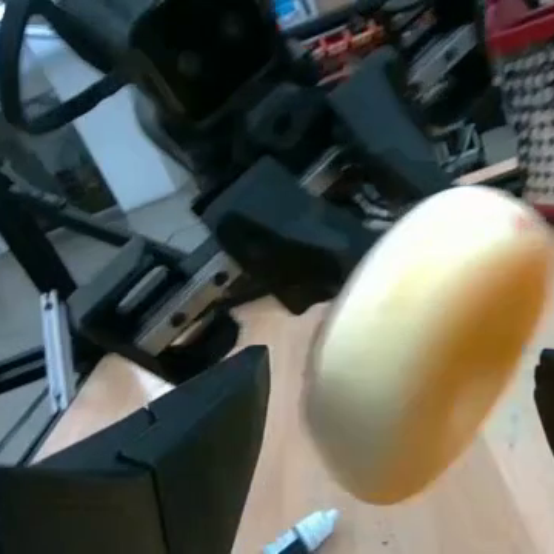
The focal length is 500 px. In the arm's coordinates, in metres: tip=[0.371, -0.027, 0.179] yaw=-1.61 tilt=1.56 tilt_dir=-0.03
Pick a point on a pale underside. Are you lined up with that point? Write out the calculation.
Pale underside: at (434, 339)
Where the gripper would land if lowered vertically: (400, 365)
Gap right in the image ≈ 0.010 m
Gap up in the image ≈ -0.013 m, after correcting for the viewing angle (in raw pixels, the point is above the landing spot)
Image right, in the arm's axes = (cos(yaw), sin(yaw)) = (cos(-1.61), sin(-1.61)) = (-0.039, -0.999)
Image up, in the arm's axes = (-sin(yaw), cos(yaw)) = (0.999, -0.039)
Move = gap right * image right + gap up * image up = 0.010 * (-0.039, -0.999) + (-0.013) * (0.999, -0.039) = (-0.013, -0.009) m
Goal = tip + move = (0.371, -0.027) + (-0.013, -0.009) = (0.358, -0.036) m
Distance to move = sqrt((-0.013)^2 + (-0.009)^2) = 0.016 m
Lined up (within 0.02 m)? 0.016 < 0.02, so yes
